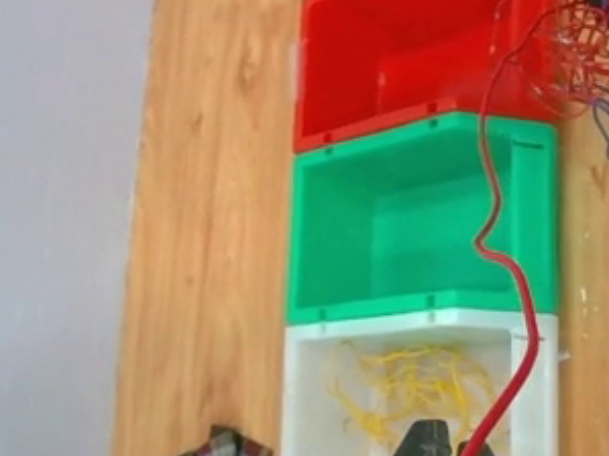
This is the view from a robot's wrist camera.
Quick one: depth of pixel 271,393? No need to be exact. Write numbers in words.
seven hundred fifteen millimetres
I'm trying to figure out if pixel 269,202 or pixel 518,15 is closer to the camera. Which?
pixel 518,15
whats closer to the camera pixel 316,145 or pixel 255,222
pixel 316,145
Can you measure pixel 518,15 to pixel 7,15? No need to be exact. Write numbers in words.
four hundred seventy-seven millimetres
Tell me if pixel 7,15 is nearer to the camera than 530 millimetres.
no
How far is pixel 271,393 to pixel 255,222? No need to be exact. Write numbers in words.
one hundred forty-nine millimetres
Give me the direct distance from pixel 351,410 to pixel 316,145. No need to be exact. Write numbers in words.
one hundred eighty-five millimetres
